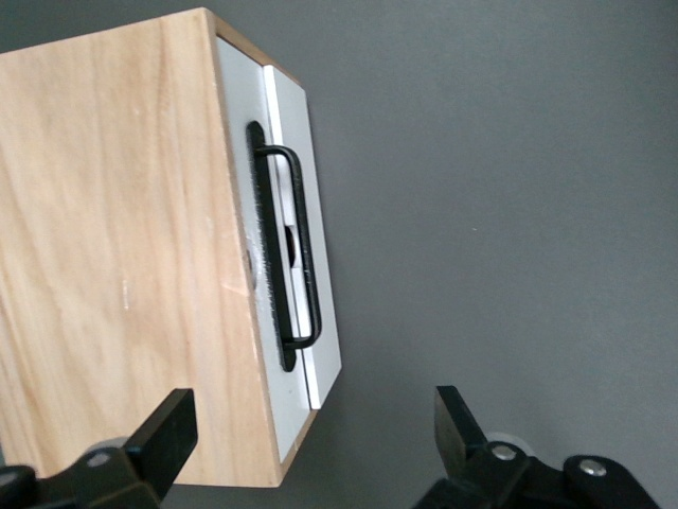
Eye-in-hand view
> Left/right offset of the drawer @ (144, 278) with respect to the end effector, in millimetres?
136 millimetres to the left, roughly.
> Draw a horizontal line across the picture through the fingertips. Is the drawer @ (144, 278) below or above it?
The drawer @ (144, 278) appears above the fingertips in the picture.
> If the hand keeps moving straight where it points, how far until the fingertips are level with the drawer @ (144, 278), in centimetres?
About 14.2 centimetres.
